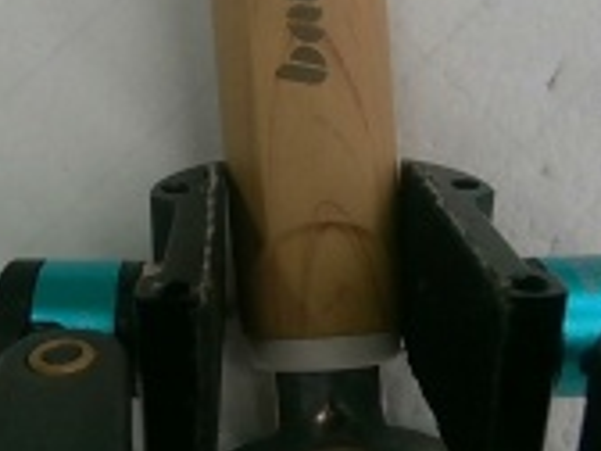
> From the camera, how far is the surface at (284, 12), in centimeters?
8.6 cm
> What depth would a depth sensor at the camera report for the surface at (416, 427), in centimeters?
9.7 cm
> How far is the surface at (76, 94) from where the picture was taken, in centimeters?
11.3 cm
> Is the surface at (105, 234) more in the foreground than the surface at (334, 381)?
No
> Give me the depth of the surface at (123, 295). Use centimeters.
7.3 cm
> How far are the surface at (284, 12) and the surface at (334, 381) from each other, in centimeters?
4.1 cm
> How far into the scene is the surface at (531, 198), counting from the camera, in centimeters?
11.8 cm
